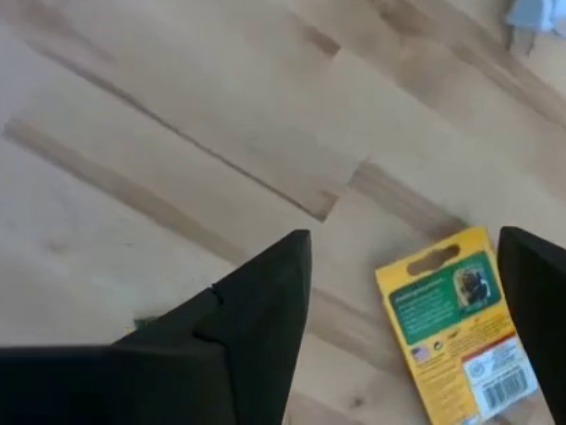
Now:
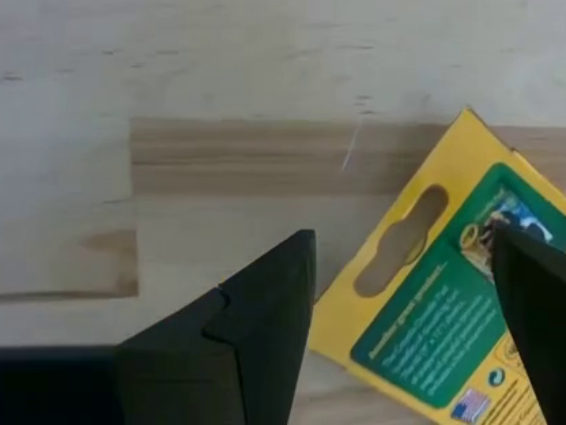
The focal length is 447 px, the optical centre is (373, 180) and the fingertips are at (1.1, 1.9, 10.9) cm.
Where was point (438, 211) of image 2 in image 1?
[452, 256]
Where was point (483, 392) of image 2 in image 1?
[429, 349]
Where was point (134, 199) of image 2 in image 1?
[346, 186]
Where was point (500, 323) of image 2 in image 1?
[451, 320]
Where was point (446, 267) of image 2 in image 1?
[443, 281]
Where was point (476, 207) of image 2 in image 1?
[468, 263]
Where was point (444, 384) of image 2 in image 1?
[415, 334]
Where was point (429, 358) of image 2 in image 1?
[416, 317]
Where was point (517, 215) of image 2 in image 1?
[481, 276]
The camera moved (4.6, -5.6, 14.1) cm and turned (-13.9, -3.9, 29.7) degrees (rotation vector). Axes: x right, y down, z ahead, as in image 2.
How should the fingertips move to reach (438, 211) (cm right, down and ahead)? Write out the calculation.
Same point in image 1: (452, 256)
Lens distortion: small
Without the rotation = (452, 256) rotated by (13.9, 3.9, -29.7) degrees = (483, 94)
Parallax in y = 94 - 211 = -117 px
Pixels from centre = 94 - 180 = -86 px
Depth = (focal length · move down - pixels from centre · move ahead) / parallax = (447 · (-5.6) - (-86) · 14.1) / (-117) = (-2503.2 - (-1212.6)) / (-117) = -1290.6 / (-117) = 11.0 cm
Right of the camera = (x - centre x) · depth / focal length = (438 - 373) · 11.0 / 447 = 1.6 cm
Down from the camera = (y - centre y) · depth / focal length = (211 - 180) · 11.0 / 447 = 0.8 cm
From the fingertips = (right, down, depth) - fingertips = (1.6, 0.8, 11.0) - (1.1, 1.9, 10.9) = (0.5, -1.1, 0.1) cm
Between the fingers? yes
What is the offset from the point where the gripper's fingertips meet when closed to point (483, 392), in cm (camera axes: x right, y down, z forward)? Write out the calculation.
Same point in image 1: (429, 349)
Lens distortion: small
Without the rotation = (429, 349) rotated by (13.9, 3.9, -29.7) degrees = (503, 185)
Parallax in y = 185 - 392 = -207 px
Pixels from centre = 185 - 180 = 5 px
Depth = (focal length · move down - pixels from centre · move ahead) / parallax = (447 · (-5.6) - 5 · 14.1) / (-207) = (-2503.2 - 70.5) / (-207) = -2573.7 / (-207) = 12.4 cm
Right of the camera = (x - centre x) · depth / focal length = (483 - 373) · 12.4 / 447 = 3.1 cm
Down from the camera = (y - centre y) · depth / focal length = (392 - 180) · 12.4 / 447 = 5.9 cm
From the fingertips = (right, down, depth) - fingertips = (3.1, 5.9, 12.4) - (1.1, 1.9, 10.9) = (2.0, 4.0, 1.5) cm
Between the fingers? no
